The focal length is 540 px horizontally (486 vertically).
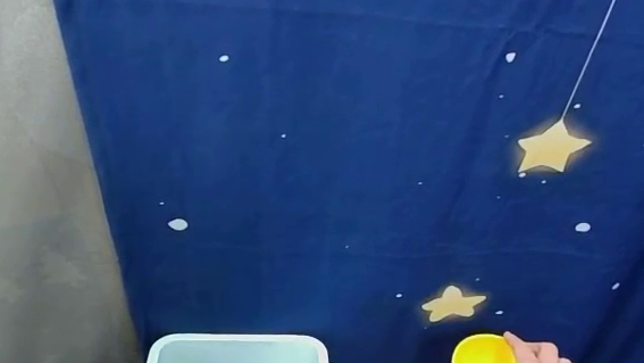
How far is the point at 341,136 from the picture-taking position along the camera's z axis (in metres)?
0.501

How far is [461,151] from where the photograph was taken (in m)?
0.517

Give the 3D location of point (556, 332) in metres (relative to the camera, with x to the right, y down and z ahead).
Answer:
(0.321, 0.227, 0.702)

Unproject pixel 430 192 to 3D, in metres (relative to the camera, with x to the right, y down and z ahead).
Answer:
(0.109, 0.013, 0.538)

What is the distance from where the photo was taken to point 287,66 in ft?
1.502

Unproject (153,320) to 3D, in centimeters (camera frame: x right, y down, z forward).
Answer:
(-19.8, 18.0, 61.6)

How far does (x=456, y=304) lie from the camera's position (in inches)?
25.59

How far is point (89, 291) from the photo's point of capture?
585mm

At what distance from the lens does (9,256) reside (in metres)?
0.546

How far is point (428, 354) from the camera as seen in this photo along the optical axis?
27.78 inches

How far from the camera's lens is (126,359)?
2.160ft

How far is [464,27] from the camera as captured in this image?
1.480ft
